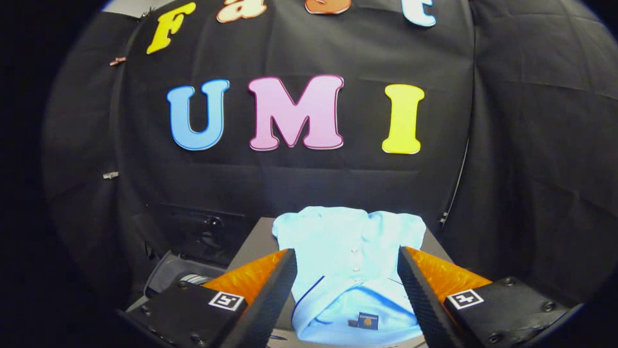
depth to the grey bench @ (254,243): 0.410 metres
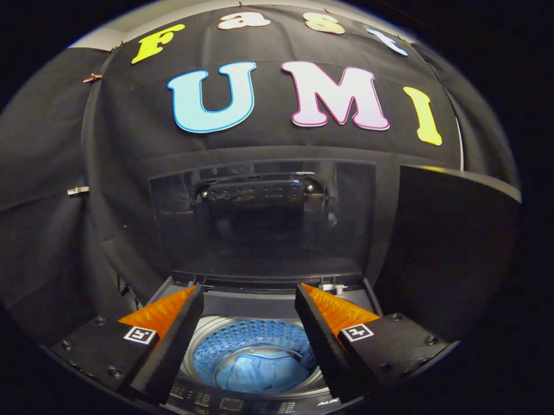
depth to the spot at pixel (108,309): 0.569 metres
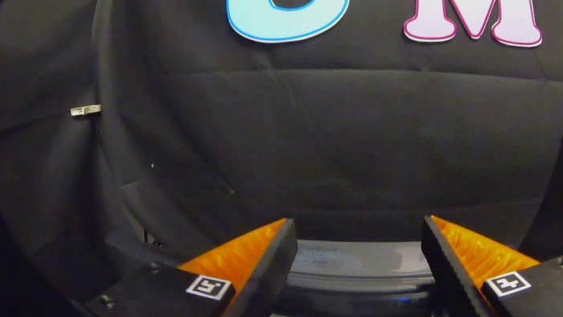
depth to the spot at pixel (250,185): 0.687 metres
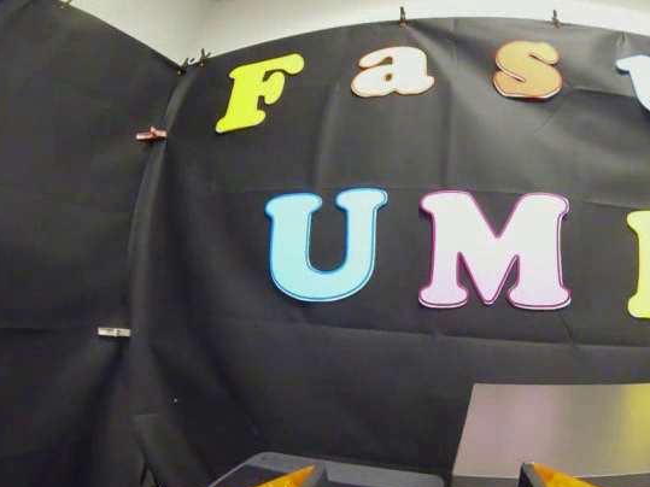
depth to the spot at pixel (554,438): 0.268 metres
